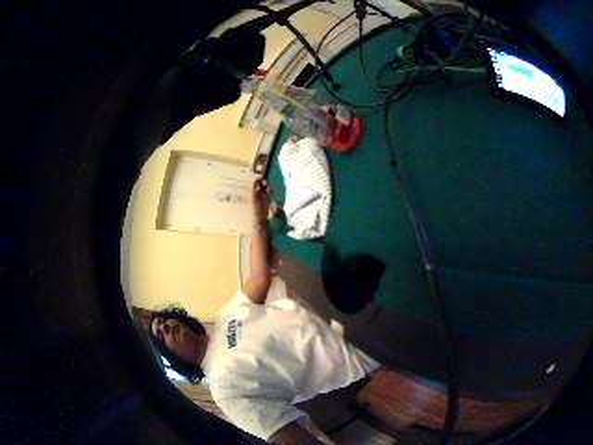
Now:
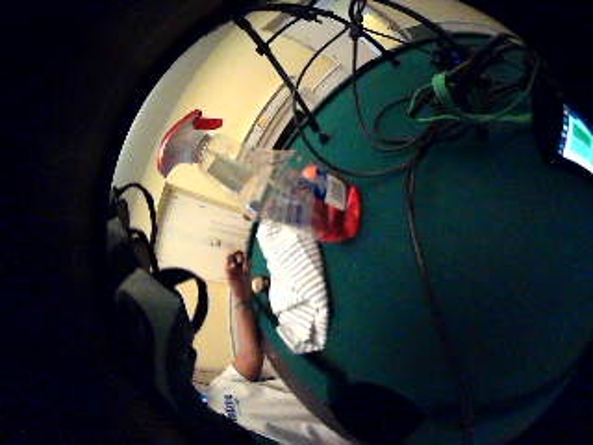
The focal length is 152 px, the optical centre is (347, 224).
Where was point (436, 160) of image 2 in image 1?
[413, 97]
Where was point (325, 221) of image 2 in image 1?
[334, 133]
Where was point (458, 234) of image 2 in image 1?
[420, 135]
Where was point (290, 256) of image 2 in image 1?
[306, 164]
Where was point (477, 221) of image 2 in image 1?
[433, 127]
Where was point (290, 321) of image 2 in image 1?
[301, 215]
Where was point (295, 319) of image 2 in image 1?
[305, 212]
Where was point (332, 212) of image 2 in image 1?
[340, 126]
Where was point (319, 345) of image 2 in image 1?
[321, 232]
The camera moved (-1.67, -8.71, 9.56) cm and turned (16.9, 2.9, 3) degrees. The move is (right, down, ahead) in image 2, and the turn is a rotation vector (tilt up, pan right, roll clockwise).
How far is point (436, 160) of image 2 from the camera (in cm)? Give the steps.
Match in image 1: (413, 97)
Lens distortion: too large to triangulate
Estimated depth ≈ 16.2 cm
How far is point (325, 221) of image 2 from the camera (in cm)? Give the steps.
Match in image 1: (334, 133)
Lens distortion: too large to triangulate
Estimated depth ≈ 18.4 cm
